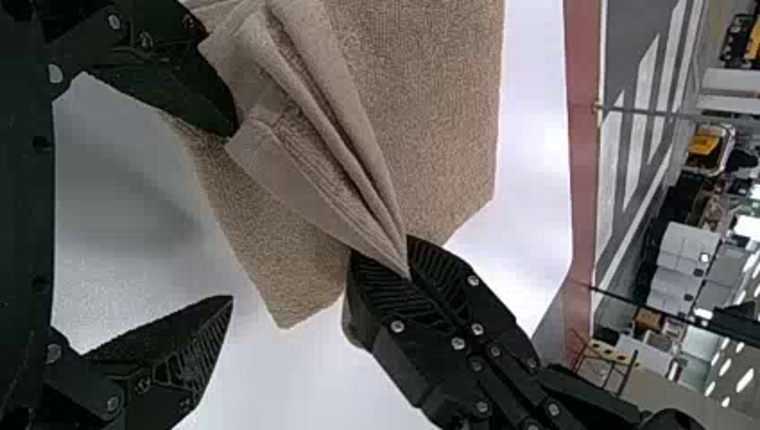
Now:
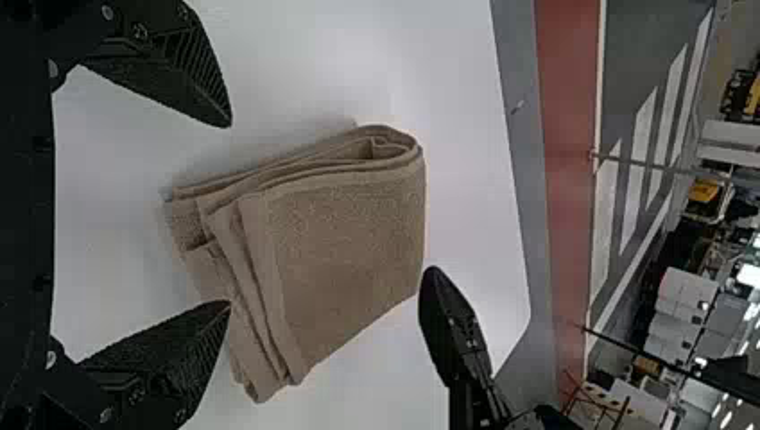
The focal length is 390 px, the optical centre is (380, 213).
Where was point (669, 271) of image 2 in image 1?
[670, 226]
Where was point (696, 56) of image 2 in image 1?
[698, 0]
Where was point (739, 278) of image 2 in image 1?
[736, 230]
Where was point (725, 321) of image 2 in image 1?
[726, 272]
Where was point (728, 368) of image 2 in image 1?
[735, 315]
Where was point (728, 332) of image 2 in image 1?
[729, 282]
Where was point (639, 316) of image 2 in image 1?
[641, 272]
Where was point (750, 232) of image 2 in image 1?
[749, 182]
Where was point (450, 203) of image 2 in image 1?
[506, 107]
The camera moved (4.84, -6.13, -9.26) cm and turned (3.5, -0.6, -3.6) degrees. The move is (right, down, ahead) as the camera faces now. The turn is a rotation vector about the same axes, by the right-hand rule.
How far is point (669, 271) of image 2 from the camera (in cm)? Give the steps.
Match in image 1: (670, 226)
Lens distortion: small
Without the rotation = (670, 226) rotated by (-3.5, 0.6, 3.6) degrees = (676, 269)
Disparity in x = 676 - 669 = 7 px, too small to triangulate
Estimated depth ≈ 705.6 cm
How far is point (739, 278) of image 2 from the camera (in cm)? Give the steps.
Match in image 1: (736, 230)
Lens distortion: small
Without the rotation = (736, 230) rotated by (-3.5, 0.6, 3.6) degrees = (743, 277)
Disparity in x = 743 - 739 = 4 px, too small to triangulate
Estimated depth ≈ 746.7 cm
